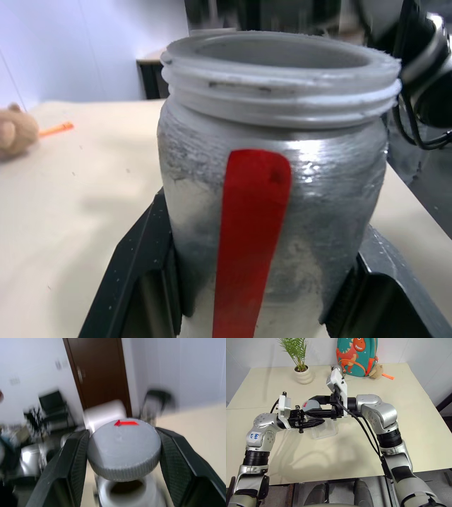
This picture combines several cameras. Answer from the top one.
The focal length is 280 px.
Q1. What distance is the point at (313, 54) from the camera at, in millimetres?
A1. ~69 mm.

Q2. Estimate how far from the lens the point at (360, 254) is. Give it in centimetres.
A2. ~6.2 cm.

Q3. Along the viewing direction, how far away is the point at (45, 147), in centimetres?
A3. ~49.2 cm.

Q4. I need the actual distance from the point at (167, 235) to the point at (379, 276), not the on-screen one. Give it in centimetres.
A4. ~4.7 cm.

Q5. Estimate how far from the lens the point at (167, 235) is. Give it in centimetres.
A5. ~6.4 cm.

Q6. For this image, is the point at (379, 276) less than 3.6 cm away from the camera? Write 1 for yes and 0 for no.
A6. 0

